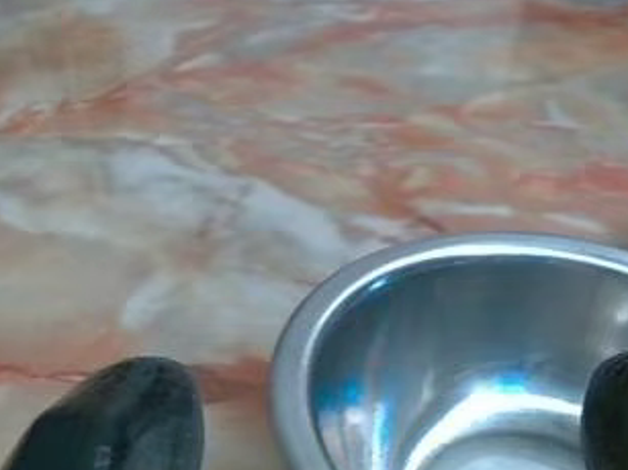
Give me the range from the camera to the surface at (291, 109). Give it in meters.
Roughly 0.378 m.
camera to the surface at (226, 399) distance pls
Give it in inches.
Roughly 8.4 in.
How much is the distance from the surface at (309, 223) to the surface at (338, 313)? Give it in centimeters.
Roughly 11.6 cm.
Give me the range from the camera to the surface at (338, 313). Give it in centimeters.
Roughly 18.1 cm.
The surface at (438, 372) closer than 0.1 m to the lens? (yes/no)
No.
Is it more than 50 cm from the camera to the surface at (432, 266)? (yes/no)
No.
